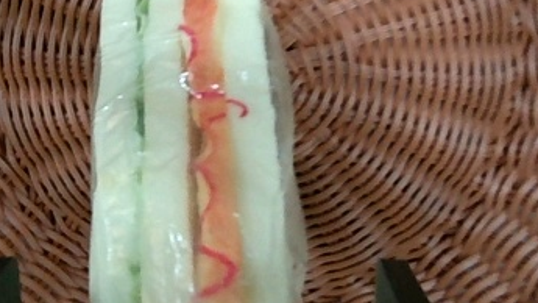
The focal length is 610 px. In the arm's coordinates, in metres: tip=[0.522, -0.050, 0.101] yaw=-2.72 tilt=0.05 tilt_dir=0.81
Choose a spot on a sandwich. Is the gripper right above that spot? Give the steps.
Sandwich: pixel (197, 146)
Where the gripper would land: (202, 269)
Gap right in the picture ≈ -0.001 m
Gap up in the picture ≈ 0.034 m
Picture right, in the arm's axes = (cos(yaw), sin(yaw)) = (cos(-2.72), sin(-2.72)) = (-0.912, -0.409)
Picture up, in the arm's axes = (-sin(yaw), cos(yaw)) = (0.409, -0.912)
Move = gap right * picture right + gap up * picture up = -0.001 * (-0.912, -0.409) + 0.034 * (0.409, -0.912) = (0.015, -0.031) m
Goal = tip + move = (0.522, -0.050) + (0.015, -0.031) = (0.537, -0.081) m
Distance to move = sqrt(0.015^2 + (-0.031)^2) = 0.034 m
Lined up (within 0.02 m)? 0.034 >= 0.02, so no
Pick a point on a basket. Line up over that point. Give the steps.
Basket: pixel (493, 52)
Where the gripper would land: (202, 269)
Gap right in the picture ≈ 0.104 m
Gap up in the picture ≈ 0.046 m
Picture right, in the arm's axes = (cos(yaw), sin(yaw)) = (cos(-2.72), sin(-2.72)) = (-0.912, -0.409)
Picture up, in the arm's axes = (-sin(yaw), cos(yaw)) = (0.409, -0.912)
Move = gap right * picture right + gap up * picture up = 0.104 * (-0.912, -0.409) + 0.046 * (0.409, -0.912) = (-0.076, -0.084) m
Goal = tip + move = (0.522, -0.050) + (-0.076, -0.084) = (0.446, -0.134) m
Distance to move = sqrt((-0.076)^2 + (-0.084)^2) = 0.113 m
Lined up before the move (within 0.02 m)? 0.113 >= 0.02, so no
